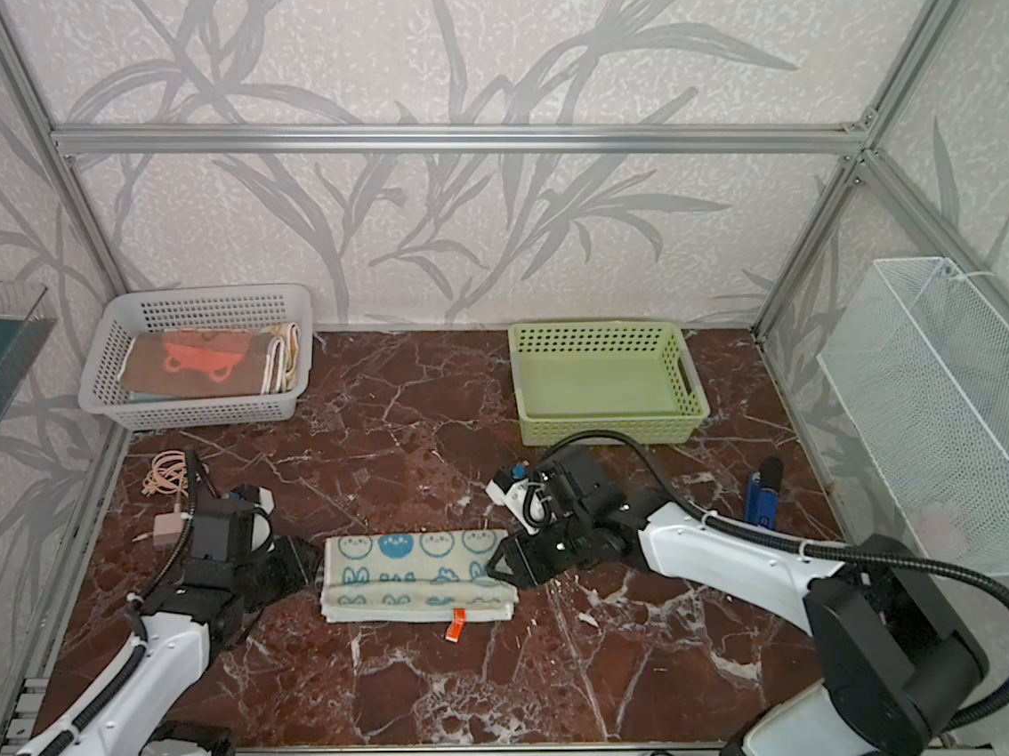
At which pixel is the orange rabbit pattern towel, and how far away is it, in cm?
(283, 365), 110.3 cm
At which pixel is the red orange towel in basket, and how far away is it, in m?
(183, 363), 1.108 m
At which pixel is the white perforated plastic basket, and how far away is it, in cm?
(125, 311), 116.2 cm
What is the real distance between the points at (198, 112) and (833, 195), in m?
0.991
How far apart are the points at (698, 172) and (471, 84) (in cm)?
40.3
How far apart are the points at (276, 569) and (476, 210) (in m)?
0.665
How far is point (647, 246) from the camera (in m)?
1.157
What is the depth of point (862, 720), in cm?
47.4
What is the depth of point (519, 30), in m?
0.880
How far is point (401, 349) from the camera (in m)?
1.233
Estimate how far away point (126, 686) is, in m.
0.510
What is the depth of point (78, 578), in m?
0.950
